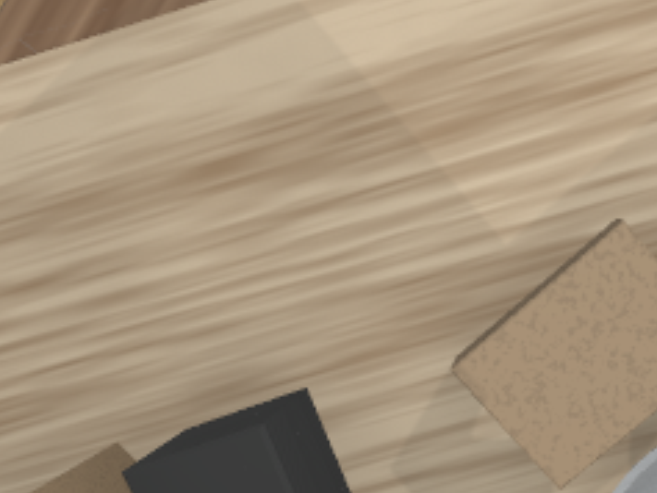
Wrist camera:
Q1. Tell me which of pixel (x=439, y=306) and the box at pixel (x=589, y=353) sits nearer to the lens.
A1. box at pixel (x=589, y=353)

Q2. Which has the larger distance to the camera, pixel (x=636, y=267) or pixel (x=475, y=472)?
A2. pixel (x=475, y=472)

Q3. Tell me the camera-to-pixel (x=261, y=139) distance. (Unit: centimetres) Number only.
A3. 25.9

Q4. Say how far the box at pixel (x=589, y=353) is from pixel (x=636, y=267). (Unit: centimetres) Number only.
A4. 2.9

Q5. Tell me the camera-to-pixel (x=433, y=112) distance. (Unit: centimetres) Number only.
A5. 24.4

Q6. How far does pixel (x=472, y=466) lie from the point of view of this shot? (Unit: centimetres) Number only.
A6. 24.8

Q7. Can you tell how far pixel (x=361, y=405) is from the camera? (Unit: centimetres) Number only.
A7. 25.6

